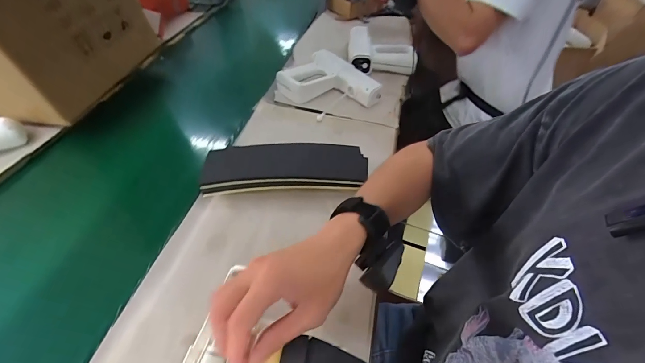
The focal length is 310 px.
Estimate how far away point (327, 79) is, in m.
0.723
